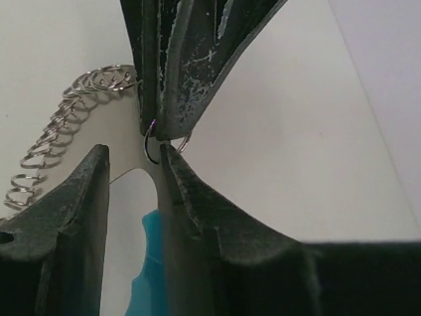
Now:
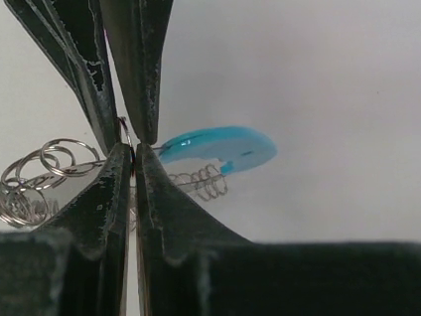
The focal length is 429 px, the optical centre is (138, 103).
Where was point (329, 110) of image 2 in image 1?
[232, 142]
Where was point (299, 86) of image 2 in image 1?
[208, 121]
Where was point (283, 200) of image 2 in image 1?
hidden
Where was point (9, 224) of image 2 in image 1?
out of view
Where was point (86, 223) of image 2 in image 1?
on the gripper
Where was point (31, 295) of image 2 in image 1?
on the gripper
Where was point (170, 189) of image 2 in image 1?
on the gripper
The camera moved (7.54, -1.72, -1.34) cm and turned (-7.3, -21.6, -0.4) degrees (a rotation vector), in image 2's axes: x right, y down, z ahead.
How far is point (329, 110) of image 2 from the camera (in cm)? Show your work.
Same point in image 1: (232, 142)
Lens distortion: small
Corrected for the turn = (232, 142) rotated by (7.3, 21.6, 0.4) degrees = (426, 90)
Shift in x = 426 - 329 = 97 px
Pixels from centre = 426 - 138 = 288 px
Depth = (focal length × move right - pixels from centre × move ahead) / shift = (429 × 7.54 - 288 × (-1.34)) / 97 = (3234.66 - (-385.92)) / 97 = 3620.58 / 97 = 37.3 cm
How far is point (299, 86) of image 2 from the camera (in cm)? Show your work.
Same point in image 1: (208, 121)
Lens distortion: small
Corrected for the turn = (208, 121) rotated by (7.3, 21.6, 0.4) degrees = (395, 65)
Shift in x = 395 - 299 = 96 px
Pixels from centre = 395 - 138 = 257 px
Depth = (focal length × move right - pixels from centre × move ahead) / shift = (429 × 7.54 - 257 × (-1.34)) / 96 = (3234.66 - (-344.38)) / 96 = 3579.04 / 96 = 37.3 cm
